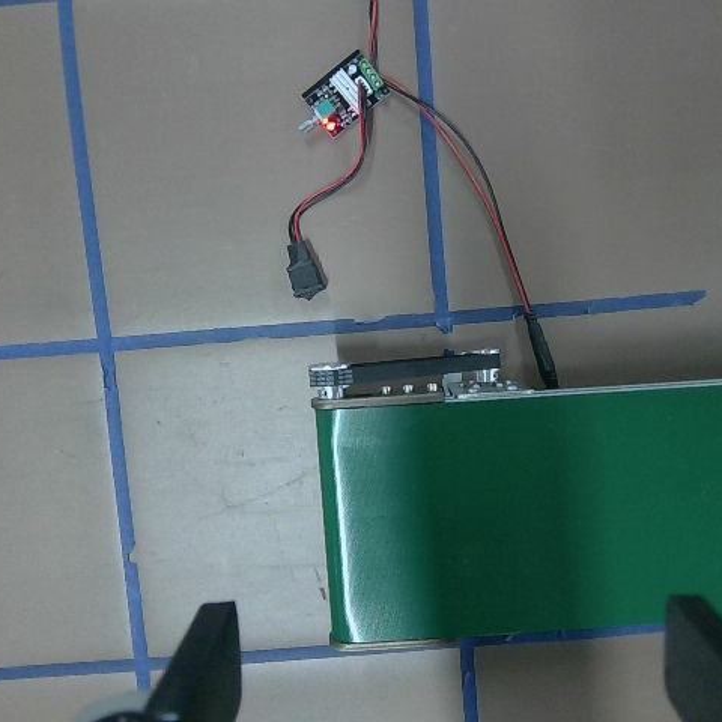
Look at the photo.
Relative move from jaws to the circuit board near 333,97?
5.5 cm to the left, 20.1 cm up and 33.6 cm forward
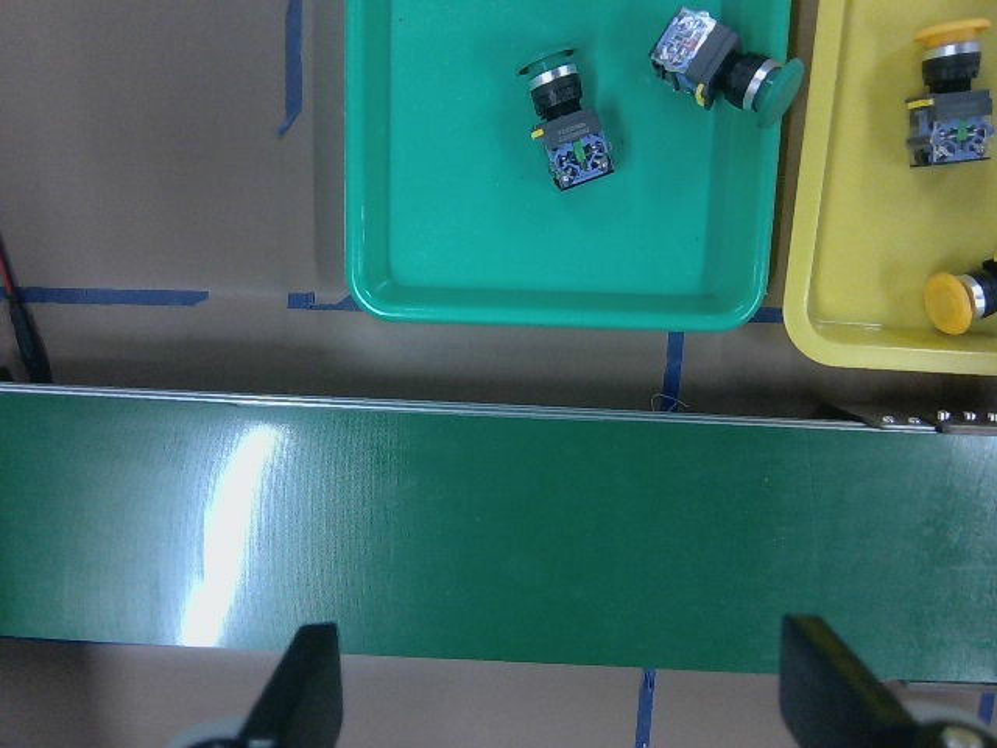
Relative move from jaws to the yellow button near 946,296?
25.4 cm to the right, 7.3 cm up and 28.5 cm forward
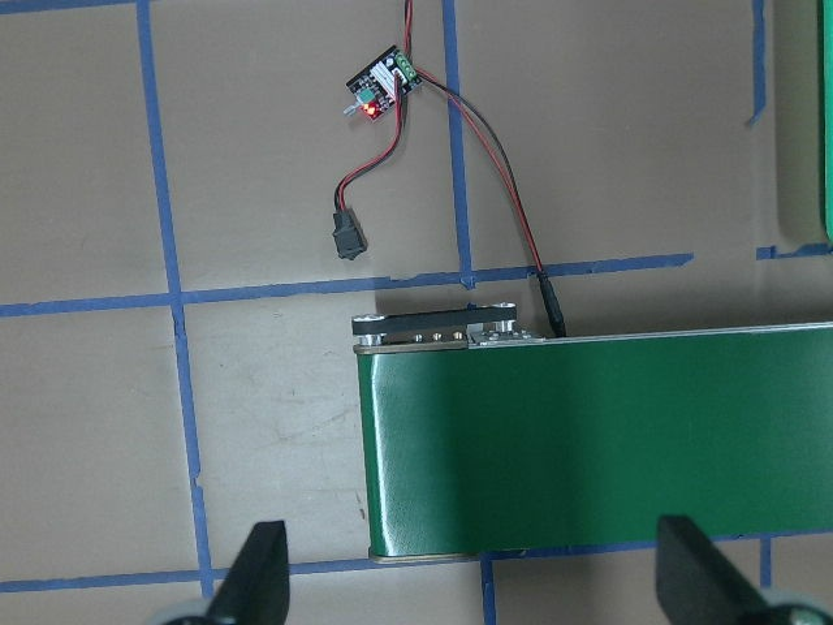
Relative move from jaws to the circuit board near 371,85?
5.3 cm to the left, 20.1 cm up and 33.9 cm forward
